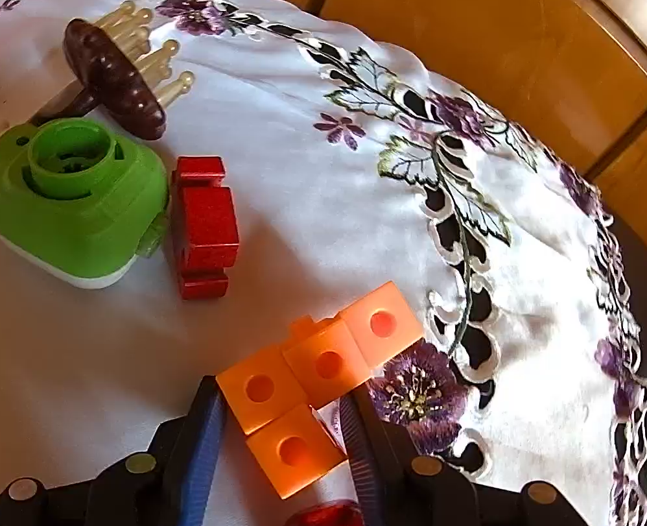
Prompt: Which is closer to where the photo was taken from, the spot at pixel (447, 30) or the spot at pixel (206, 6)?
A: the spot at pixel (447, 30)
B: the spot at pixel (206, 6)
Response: B: the spot at pixel (206, 6)

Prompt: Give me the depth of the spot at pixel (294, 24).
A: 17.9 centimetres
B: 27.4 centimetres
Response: B: 27.4 centimetres

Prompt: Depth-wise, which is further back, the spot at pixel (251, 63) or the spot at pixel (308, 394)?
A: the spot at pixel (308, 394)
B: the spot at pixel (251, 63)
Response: B: the spot at pixel (251, 63)

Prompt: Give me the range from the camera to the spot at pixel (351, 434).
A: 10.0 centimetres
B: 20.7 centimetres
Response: A: 10.0 centimetres

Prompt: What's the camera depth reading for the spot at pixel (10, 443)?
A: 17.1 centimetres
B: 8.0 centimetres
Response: B: 8.0 centimetres

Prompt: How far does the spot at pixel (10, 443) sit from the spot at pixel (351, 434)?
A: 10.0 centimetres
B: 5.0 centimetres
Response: A: 10.0 centimetres

